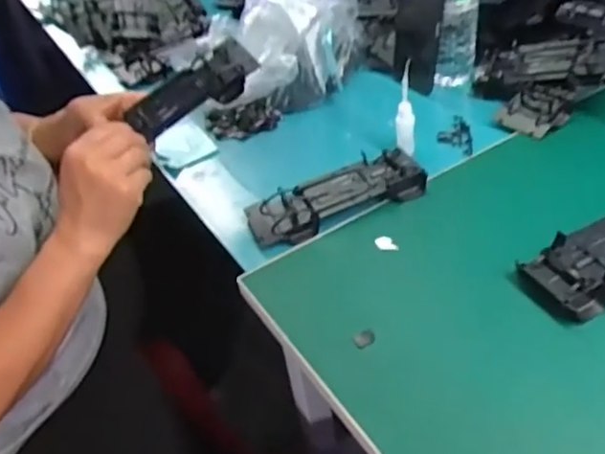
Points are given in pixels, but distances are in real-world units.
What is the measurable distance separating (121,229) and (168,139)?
278 millimetres

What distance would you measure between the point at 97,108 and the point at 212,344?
18.26 inches

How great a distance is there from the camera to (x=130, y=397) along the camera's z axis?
0.815 metres

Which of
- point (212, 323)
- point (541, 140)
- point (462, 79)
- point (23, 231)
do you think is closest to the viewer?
point (23, 231)

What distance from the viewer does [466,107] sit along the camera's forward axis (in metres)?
0.795

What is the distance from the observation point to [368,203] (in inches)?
25.26

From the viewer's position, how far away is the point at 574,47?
0.728m

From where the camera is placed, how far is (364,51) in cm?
90.3

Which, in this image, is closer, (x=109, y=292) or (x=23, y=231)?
(x=23, y=231)

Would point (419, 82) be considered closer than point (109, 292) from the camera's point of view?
No

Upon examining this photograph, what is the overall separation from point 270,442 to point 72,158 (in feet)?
2.290

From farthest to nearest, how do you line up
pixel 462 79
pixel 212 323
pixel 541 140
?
pixel 212 323 → pixel 462 79 → pixel 541 140

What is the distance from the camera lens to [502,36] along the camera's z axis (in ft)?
2.708

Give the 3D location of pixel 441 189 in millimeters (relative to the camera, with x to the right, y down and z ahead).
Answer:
(152, -41, 643)

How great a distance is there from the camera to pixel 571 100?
70.6 centimetres

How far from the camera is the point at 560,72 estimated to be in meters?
0.722

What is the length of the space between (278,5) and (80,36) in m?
0.498

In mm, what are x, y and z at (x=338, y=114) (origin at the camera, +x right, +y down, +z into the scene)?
(50, -157, 831)

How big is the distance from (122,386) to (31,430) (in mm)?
150

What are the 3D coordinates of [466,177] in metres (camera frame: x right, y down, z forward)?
(0.181, -0.055, 0.649)

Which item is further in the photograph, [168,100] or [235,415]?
[235,415]

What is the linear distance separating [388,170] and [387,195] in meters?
0.030

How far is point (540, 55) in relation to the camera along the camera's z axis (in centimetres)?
75.0
